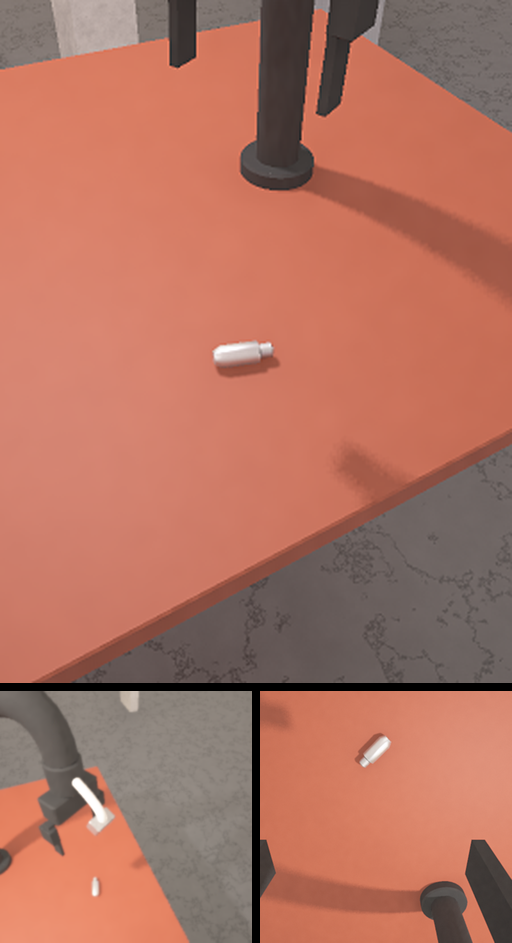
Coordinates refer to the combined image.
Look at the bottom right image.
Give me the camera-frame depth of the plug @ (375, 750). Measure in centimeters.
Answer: 32.8 centimeters
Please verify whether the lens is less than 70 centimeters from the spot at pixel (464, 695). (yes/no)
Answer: Yes
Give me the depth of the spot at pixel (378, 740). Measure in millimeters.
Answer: 327 millimeters
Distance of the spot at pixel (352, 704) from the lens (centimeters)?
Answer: 32.1 centimeters
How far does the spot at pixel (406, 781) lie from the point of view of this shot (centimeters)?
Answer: 36.8 centimeters
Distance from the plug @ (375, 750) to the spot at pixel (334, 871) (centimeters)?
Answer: 24.2 centimeters
